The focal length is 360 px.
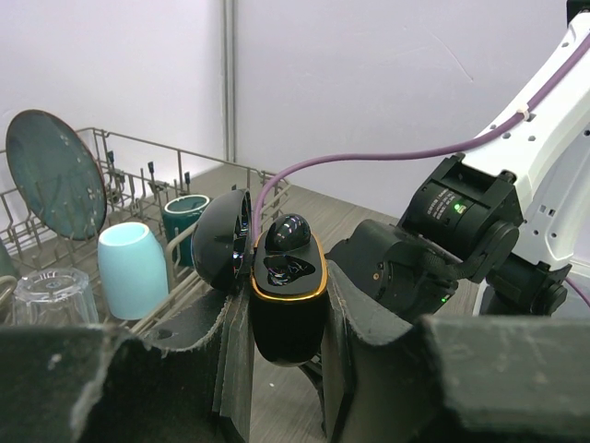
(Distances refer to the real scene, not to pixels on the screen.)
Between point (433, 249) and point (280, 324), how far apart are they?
0.198 metres

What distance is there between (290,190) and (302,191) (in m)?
0.030

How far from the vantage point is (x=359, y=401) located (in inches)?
2.51

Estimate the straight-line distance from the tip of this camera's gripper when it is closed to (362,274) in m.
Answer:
0.111

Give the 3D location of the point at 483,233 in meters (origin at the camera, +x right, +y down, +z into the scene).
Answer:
(0.138, 0.007, 0.265)

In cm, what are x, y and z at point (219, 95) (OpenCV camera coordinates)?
(-20.4, -34.2, 96.6)

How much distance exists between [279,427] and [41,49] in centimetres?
68.3

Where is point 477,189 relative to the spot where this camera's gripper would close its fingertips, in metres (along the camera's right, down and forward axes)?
(0.145, -0.045, 0.132)

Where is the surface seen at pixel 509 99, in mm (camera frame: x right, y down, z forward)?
(386, -225, 648)

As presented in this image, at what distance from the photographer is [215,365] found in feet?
0.225

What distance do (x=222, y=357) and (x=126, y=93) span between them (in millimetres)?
805

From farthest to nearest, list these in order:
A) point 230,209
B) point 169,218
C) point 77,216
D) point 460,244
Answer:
point 77,216, point 169,218, point 460,244, point 230,209

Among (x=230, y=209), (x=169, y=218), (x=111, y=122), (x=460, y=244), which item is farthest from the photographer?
(x=111, y=122)

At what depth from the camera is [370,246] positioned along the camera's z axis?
249mm

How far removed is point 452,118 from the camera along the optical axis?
71.1 centimetres

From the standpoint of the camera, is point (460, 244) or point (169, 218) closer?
point (460, 244)

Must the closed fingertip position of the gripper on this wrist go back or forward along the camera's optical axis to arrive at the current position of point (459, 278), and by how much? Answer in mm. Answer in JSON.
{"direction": "forward", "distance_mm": 127}

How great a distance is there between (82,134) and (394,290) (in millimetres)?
690

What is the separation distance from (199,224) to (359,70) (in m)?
0.764

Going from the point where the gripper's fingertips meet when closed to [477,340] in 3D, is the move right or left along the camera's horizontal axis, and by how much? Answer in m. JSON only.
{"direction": "right", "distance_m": 0.020}

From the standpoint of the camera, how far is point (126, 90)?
743mm

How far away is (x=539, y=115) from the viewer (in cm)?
28.7

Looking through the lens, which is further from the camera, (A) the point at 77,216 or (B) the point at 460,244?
(A) the point at 77,216

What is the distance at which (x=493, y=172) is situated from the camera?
0.281m

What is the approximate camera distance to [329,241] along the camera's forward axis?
717 mm

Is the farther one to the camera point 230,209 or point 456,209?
point 456,209

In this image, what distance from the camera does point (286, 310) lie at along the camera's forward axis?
0.347 feet
